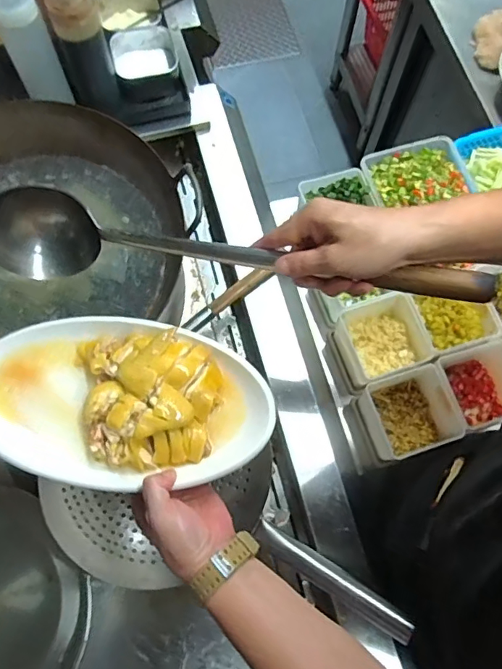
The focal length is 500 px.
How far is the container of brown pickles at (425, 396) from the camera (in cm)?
75.4
